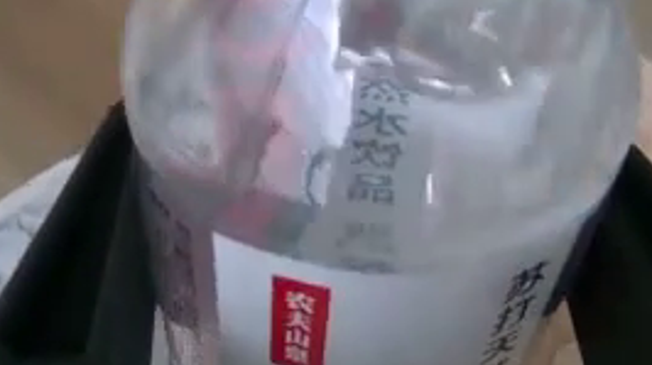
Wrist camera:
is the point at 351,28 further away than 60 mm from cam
Yes.
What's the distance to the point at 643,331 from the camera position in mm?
89 mm.
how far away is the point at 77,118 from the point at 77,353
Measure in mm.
483 mm.
